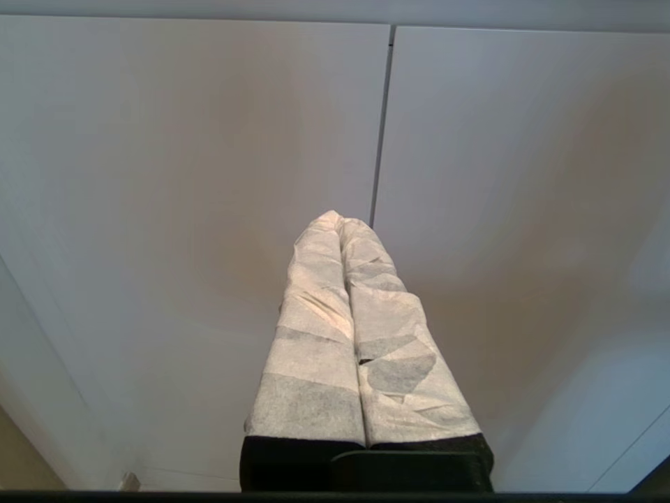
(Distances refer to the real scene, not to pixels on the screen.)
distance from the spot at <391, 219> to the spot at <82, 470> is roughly 29.8 inches
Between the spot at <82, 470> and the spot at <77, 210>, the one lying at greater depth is the spot at <82, 470>.
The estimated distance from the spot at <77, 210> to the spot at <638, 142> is 22.7 inches.
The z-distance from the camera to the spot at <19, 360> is 24.3 inches.
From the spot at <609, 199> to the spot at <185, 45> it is 16.4 inches.
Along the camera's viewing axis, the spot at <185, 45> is 15.2 inches out.
